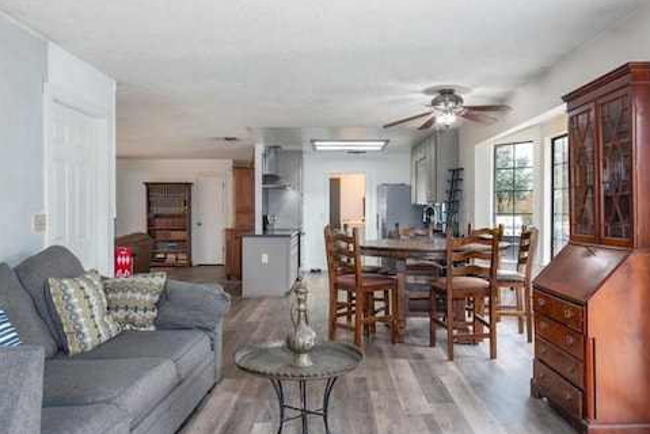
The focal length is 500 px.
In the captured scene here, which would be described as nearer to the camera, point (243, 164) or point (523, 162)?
point (523, 162)

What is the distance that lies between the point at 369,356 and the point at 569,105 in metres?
2.38

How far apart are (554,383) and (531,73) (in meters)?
2.51

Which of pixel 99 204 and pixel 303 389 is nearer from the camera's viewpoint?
pixel 303 389

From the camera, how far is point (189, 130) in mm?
6932

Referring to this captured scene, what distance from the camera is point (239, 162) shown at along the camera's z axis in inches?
413

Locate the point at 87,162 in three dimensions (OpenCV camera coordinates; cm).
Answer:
(-191, -44, 410)

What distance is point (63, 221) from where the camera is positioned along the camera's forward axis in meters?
3.70

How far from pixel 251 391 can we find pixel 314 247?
20.4 feet

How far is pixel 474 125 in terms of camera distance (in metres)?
5.96

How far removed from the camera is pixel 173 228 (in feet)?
34.1

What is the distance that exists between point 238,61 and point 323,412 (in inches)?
102

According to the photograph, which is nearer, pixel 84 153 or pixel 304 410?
pixel 304 410

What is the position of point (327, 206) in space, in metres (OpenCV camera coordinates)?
(0.06, -0.19, 9.51)

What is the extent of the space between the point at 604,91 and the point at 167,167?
9.34 m

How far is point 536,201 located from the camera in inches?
213

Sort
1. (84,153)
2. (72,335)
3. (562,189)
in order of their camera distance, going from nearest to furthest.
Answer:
(72,335) → (84,153) → (562,189)

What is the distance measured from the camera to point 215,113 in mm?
5711

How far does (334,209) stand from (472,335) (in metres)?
6.96

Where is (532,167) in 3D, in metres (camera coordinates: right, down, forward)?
(2.34, -0.56, 5.53)

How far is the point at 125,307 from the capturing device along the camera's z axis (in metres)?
3.07

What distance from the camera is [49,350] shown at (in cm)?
257

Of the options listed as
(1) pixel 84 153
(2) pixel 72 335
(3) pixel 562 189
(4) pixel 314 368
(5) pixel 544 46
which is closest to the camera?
(4) pixel 314 368
